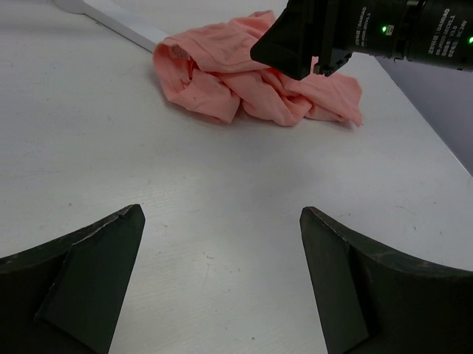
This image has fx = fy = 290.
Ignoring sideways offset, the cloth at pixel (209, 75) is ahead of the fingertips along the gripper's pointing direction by 26 centimeters.
